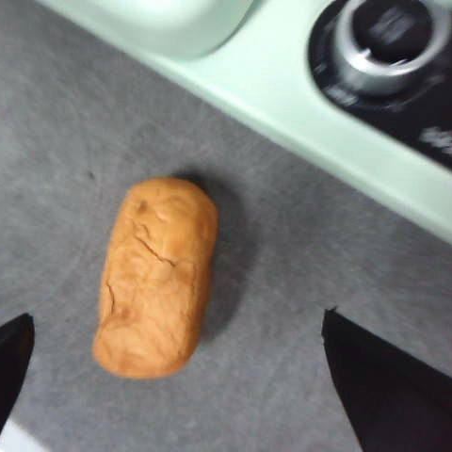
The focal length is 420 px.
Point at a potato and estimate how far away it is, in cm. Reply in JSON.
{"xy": [156, 275], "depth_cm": 17.7}
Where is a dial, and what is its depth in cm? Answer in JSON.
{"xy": [384, 38], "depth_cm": 13.7}
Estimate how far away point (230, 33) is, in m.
0.163
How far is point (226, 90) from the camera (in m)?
0.168
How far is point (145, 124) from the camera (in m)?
0.231
